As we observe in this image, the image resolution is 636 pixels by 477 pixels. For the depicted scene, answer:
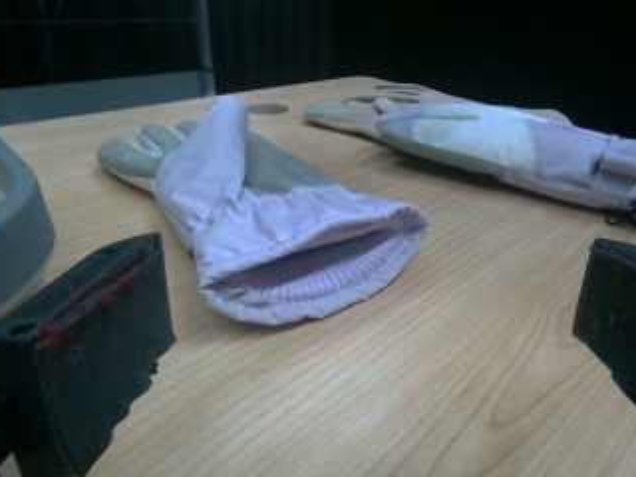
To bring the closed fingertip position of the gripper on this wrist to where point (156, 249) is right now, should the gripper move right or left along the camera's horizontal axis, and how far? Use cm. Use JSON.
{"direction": "left", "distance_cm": 4.4}

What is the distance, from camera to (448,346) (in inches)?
7.23

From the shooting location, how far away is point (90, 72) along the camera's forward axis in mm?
1644

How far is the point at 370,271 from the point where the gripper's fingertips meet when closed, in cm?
10.3

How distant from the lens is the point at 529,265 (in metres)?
0.239

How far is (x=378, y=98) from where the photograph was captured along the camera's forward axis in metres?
0.510

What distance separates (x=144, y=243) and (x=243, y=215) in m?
0.130

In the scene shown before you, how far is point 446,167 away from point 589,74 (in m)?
0.433

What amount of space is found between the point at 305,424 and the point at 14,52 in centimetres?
181.8

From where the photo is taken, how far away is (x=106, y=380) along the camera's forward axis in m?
0.068

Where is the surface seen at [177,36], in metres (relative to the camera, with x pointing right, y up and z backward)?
(-0.568, 0.819, -1.764)

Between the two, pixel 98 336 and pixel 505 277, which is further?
pixel 505 277

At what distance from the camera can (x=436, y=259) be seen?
0.242 metres

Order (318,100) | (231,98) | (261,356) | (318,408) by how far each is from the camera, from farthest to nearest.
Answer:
1. (318,100)
2. (231,98)
3. (261,356)
4. (318,408)

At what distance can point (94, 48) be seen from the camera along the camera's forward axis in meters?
1.620

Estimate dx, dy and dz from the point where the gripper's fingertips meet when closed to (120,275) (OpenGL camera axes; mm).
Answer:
(-46, 1, 40)

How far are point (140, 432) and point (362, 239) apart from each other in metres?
0.129

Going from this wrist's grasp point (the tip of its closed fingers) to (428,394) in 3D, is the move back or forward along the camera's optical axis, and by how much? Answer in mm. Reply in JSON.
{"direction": "forward", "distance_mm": 48}

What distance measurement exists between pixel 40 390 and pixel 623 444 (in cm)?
17.6

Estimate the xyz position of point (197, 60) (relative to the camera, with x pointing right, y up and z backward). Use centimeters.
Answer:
(-49.2, 73.0, -178.2)

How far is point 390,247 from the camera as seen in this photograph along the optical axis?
22.2 cm

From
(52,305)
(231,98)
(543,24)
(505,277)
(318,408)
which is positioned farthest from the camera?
(543,24)

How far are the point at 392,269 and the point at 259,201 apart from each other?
0.076m

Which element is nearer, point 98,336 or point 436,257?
point 98,336

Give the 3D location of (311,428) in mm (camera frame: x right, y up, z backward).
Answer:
(-2, -65, -148)

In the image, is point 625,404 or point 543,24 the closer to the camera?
point 625,404

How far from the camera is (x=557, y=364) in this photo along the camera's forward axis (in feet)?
0.578
